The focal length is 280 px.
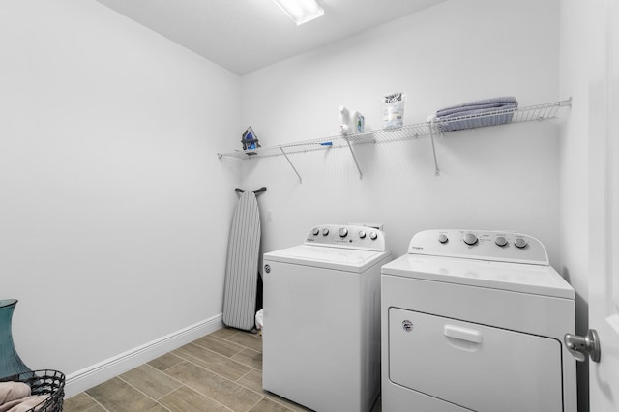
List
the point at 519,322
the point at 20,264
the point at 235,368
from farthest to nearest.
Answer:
1. the point at 235,368
2. the point at 20,264
3. the point at 519,322

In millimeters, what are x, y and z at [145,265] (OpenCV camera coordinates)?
(-1194, 433, 2041)

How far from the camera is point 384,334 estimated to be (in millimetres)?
1306

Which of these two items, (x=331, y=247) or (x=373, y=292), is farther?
(x=331, y=247)

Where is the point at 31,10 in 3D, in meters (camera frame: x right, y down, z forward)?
(-1.52, -1.07, 1.53)

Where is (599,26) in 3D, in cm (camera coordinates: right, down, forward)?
(63, -39, 60)

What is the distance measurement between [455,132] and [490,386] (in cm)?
138

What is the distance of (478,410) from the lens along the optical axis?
1098 millimetres

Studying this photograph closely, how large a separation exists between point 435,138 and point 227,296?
7.06 feet

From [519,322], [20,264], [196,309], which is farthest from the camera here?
[196,309]

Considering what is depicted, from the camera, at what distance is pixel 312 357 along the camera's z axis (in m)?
1.49

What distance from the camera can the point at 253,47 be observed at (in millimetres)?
2348

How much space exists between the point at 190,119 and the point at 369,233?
1.75 m

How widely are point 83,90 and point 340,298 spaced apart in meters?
1.98

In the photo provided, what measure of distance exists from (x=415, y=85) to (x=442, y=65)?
193 millimetres

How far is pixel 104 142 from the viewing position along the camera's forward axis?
1831 millimetres

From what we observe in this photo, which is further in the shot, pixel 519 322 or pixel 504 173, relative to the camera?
pixel 504 173

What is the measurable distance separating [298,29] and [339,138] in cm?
88

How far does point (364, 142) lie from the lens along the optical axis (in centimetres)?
210

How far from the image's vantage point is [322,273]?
1.47 m

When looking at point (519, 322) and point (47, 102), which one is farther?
point (47, 102)

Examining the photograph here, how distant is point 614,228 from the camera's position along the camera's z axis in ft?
1.52

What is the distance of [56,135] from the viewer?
1.62 m
